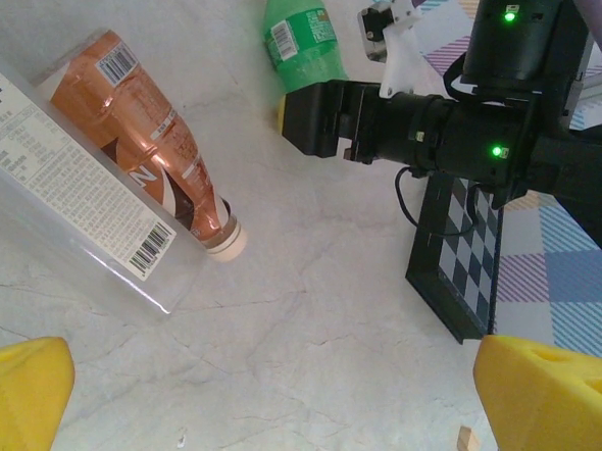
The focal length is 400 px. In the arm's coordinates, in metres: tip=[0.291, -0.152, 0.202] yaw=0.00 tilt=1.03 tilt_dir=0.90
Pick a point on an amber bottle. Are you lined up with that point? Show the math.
Amber bottle: at (144, 140)
Where the gripper would land if it went straight down: (30, 339)
Gap right in the picture ≈ 0.025 m
Gap up in the picture ≈ 0.105 m
Picture right, in the arm's axes = (cos(yaw), sin(yaw)) = (cos(0.00), sin(0.00)) = (1.000, 0.000)
Picture up, in the arm's axes = (-sin(yaw), cos(yaw)) = (0.000, 1.000)
Move = gap right × picture right + gap up × picture up = 0.025 × (1.000, 0.000) + 0.105 × (0.000, 1.000) = (0.025, 0.105) m
New position = tip + move = (0.291, -0.152) + (0.025, 0.105) = (0.316, -0.047) m
Distance to move = √(0.025² + 0.105²) = 0.108 m
Lined up (within 0.02 m)? 0.108 ≥ 0.02, so no
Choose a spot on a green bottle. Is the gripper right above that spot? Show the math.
Green bottle: at (301, 38)
Where the gripper would land if it went straight down: (30, 339)
Gap right in the picture ≈ 0.161 m
Gap up in the picture ≈ 0.247 m
Picture right, in the arm's axes = (cos(yaw), sin(yaw)) = (cos(0.00), sin(0.00)) = (1.000, 0.000)
Picture up, in the arm's axes = (-sin(yaw), cos(yaw)) = (0.000, 1.000)
Move = gap right × picture right + gap up × picture up = 0.161 × (1.000, 0.000) + 0.247 × (0.000, 1.000) = (0.161, 0.247) m
New position = tip + move = (0.291, -0.152) + (0.161, 0.247) = (0.452, 0.095) m
Distance to move = √(0.161² + 0.247²) = 0.295 m
Lined up (within 0.02 m)? 0.295 ≥ 0.02, so no
